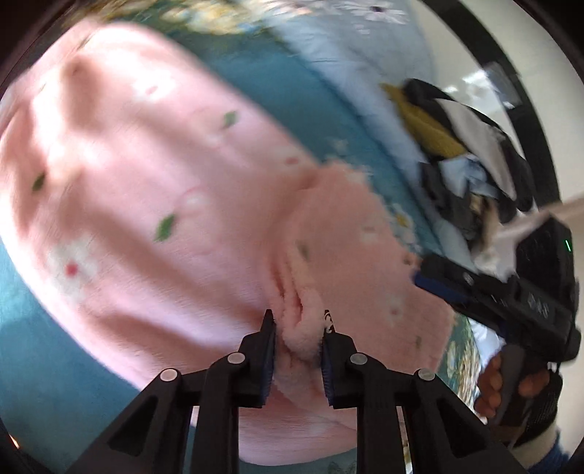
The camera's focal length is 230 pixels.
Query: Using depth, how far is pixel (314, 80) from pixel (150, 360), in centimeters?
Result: 43.9
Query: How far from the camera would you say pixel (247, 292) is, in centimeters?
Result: 14.0
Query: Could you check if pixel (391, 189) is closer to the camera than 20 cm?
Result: no
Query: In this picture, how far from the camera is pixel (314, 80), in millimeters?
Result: 307
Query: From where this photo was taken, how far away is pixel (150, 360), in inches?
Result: 3.6
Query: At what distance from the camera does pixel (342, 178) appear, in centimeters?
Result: 19.5
